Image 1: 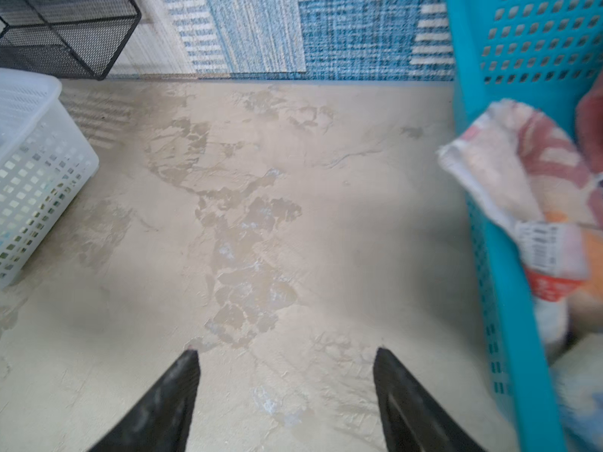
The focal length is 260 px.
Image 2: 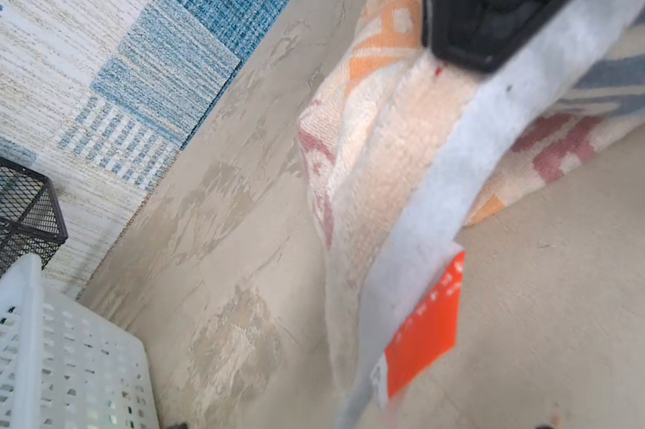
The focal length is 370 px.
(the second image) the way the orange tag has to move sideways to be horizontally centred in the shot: left.
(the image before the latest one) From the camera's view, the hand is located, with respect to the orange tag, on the left.
